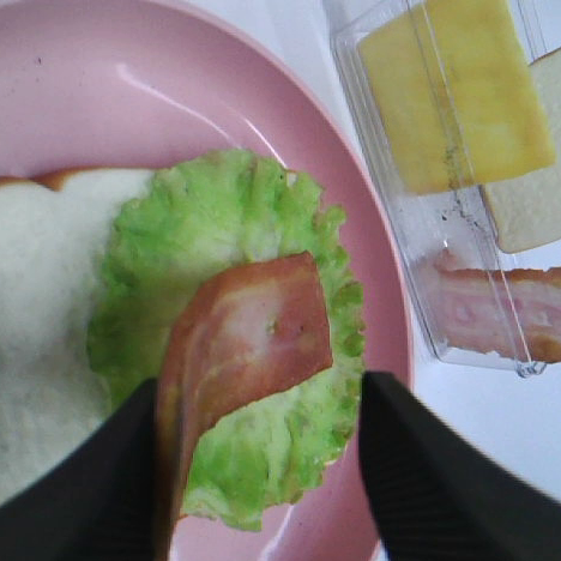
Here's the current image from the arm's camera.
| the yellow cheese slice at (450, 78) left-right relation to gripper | right |
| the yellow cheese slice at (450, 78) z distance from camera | 25.0 centimeters |
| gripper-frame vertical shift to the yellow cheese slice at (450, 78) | up: 5.6 centimeters |
